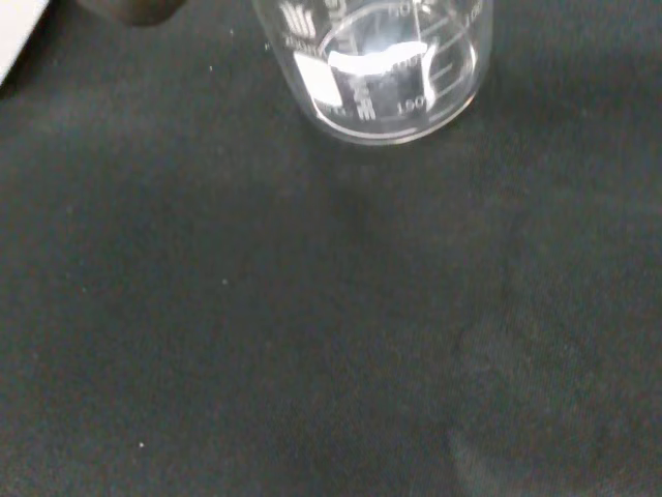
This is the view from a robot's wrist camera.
Seen from the camera, the spot at pixel column 243, row 250 lies at a depth of 18.5 centimeters.
The Euclidean distance from the spot at pixel column 460, row 176 to the spot at pixel column 298, row 185 measures 4.8 centimeters.
The distance from the camera to the spot at pixel column 98, row 125 is 21.5 centimeters.
From the viewpoint of this photo, the spot at pixel column 298, row 185 is 19.0 centimeters away.
From the viewpoint of this photo, the spot at pixel column 557, row 24 is 19.4 centimeters away.
